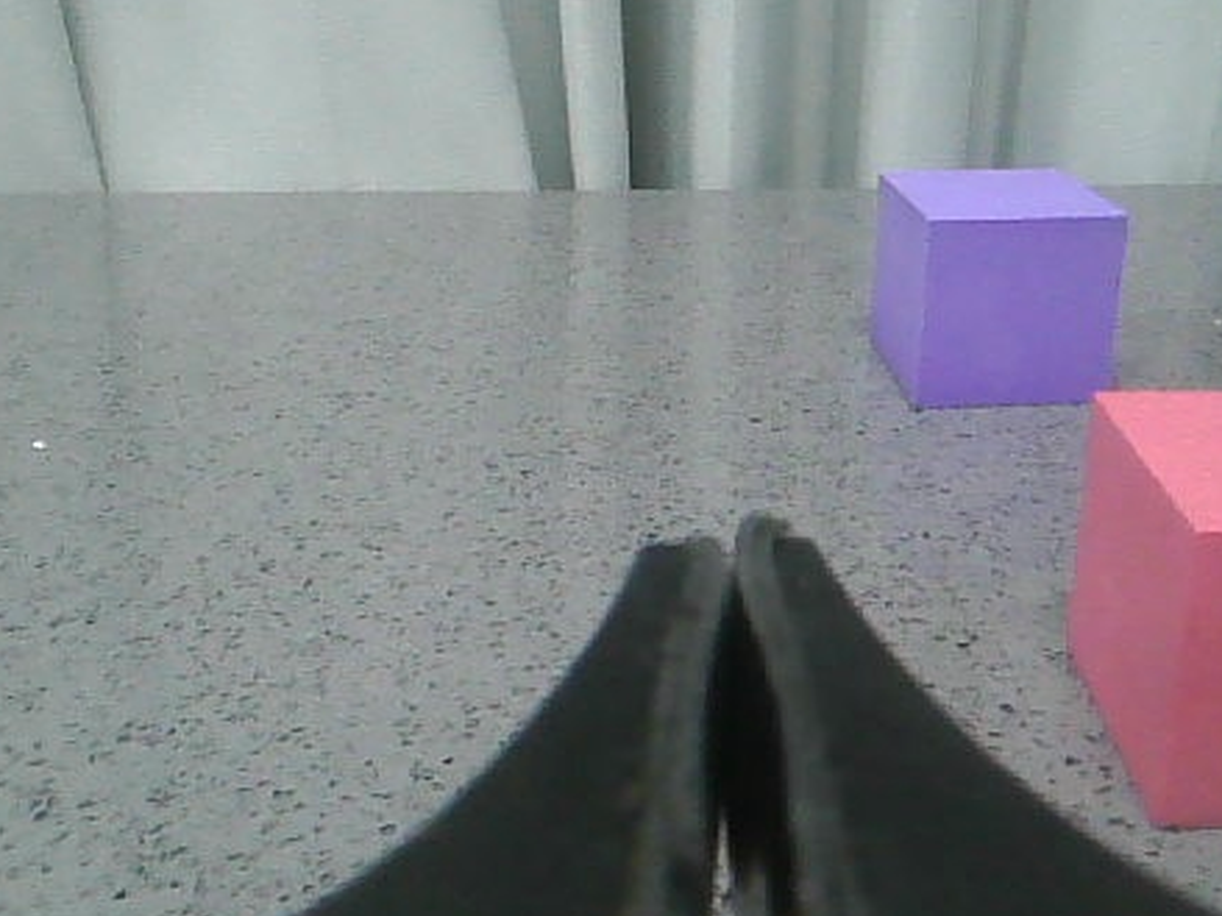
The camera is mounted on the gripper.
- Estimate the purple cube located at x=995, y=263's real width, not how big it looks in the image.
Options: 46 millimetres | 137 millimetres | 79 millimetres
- 79 millimetres
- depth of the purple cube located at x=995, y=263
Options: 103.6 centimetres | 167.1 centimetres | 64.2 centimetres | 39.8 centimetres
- 39.8 centimetres
